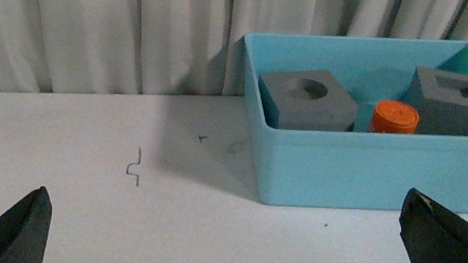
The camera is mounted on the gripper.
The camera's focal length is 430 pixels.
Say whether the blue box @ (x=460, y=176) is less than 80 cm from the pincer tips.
yes
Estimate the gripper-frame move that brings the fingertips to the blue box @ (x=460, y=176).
right: 27.3 cm, down: 20.8 cm and forward: 25.4 cm
